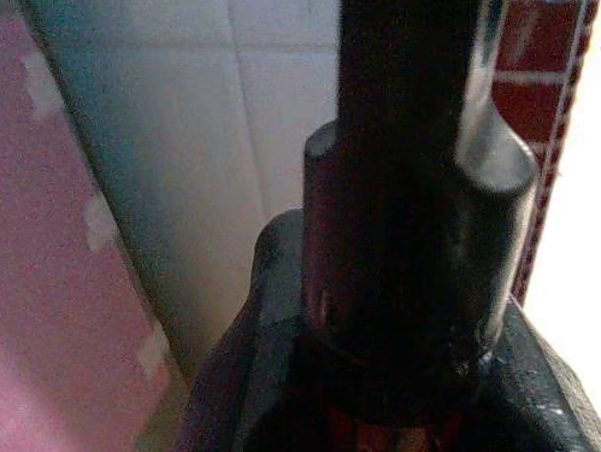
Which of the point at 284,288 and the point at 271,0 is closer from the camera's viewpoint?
the point at 284,288

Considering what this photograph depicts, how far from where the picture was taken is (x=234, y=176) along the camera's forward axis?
1.518ft

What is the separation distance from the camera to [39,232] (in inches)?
12.33

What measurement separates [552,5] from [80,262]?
34.3cm

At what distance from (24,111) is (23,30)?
45 millimetres

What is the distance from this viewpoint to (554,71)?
306mm

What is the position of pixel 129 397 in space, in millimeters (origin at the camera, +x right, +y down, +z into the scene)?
(-138, 139, 407)

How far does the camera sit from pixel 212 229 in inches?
20.30

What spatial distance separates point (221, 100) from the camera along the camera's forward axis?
41.8 centimetres

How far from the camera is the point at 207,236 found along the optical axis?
0.524 meters

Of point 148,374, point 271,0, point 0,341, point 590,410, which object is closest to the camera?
point 590,410

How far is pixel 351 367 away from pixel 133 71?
1.398ft

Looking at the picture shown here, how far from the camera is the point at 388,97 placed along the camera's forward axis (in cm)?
5.7

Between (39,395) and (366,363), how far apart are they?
326 millimetres

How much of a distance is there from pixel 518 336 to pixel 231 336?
0.037 meters

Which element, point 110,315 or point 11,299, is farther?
point 110,315

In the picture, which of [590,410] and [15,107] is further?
[15,107]

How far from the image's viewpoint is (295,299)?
67 millimetres

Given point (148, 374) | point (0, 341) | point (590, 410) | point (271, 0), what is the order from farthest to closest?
point (148, 374) > point (271, 0) > point (0, 341) > point (590, 410)

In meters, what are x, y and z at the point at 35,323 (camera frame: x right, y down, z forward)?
(-0.162, 0.060, 0.313)

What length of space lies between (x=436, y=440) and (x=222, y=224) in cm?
45.5

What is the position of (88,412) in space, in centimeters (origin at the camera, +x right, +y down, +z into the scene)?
(-15.1, 13.4, 36.1)

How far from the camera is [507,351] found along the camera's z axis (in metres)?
0.060
